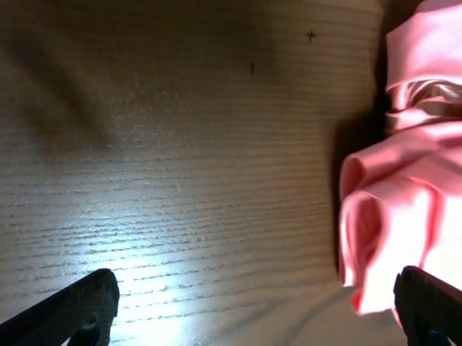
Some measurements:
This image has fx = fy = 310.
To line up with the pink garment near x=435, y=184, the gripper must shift right.
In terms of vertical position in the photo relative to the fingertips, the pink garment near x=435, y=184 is further up.
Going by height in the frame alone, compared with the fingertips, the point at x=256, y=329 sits lower.
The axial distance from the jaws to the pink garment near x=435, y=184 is 83 millimetres.
